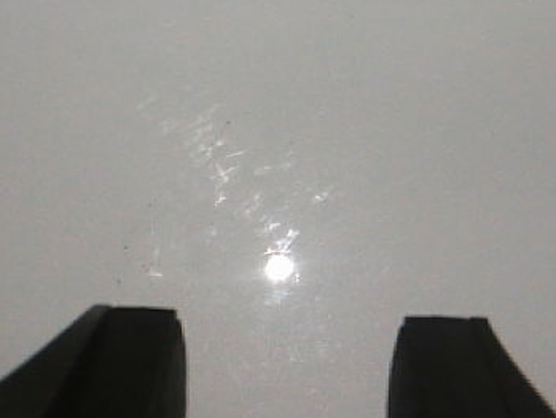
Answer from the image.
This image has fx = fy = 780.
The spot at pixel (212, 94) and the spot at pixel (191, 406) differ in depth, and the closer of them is the spot at pixel (191, 406).
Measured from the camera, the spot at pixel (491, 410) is ninety-two millimetres away.
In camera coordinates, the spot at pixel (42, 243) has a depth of four hundred thirty-six millimetres.
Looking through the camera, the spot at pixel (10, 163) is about four hundred seventy-two millimetres away.
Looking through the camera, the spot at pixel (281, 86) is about four hundred seventy-nine millimetres away.
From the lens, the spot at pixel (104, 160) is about four hundred sixty-four millimetres away.
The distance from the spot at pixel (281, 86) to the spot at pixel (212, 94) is forty-three millimetres.
